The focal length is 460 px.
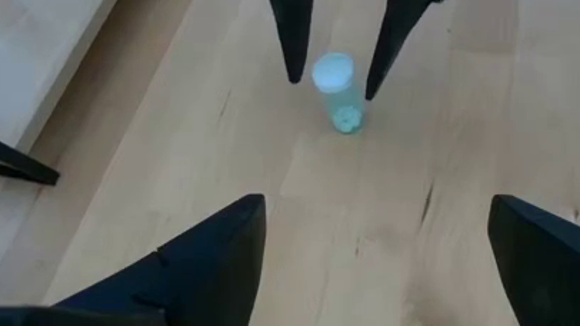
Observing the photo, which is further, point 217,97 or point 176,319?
point 217,97

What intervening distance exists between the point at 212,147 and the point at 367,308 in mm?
162

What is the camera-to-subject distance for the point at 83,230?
1.143ft

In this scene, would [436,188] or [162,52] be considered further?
[162,52]

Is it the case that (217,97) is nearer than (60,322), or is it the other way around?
(60,322)

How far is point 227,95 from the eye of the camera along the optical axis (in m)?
0.370

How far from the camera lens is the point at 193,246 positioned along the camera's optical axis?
0.081 m

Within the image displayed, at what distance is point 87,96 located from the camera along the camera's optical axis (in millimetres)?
407

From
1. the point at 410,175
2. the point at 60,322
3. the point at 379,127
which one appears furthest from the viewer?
the point at 379,127

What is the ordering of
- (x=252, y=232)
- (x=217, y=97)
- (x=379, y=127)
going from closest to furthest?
(x=252, y=232), (x=379, y=127), (x=217, y=97)

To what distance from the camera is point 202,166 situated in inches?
13.66

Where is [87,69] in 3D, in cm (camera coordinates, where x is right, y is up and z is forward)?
(-17.7, 8.3, 42.1)

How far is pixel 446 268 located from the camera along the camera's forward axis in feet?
0.889

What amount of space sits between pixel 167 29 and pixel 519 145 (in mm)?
309

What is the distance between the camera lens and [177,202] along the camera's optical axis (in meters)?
0.339

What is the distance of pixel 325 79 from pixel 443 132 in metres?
0.094

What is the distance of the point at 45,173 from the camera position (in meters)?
0.365

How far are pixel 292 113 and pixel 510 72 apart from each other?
16.2 cm

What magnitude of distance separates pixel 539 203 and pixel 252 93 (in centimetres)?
21.9

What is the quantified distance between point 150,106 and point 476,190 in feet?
0.849

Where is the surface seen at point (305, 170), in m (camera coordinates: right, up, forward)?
(0.011, -0.005, 0.324)

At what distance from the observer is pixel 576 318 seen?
2.78 inches

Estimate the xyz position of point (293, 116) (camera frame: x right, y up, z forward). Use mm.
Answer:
(3, 35, 346)
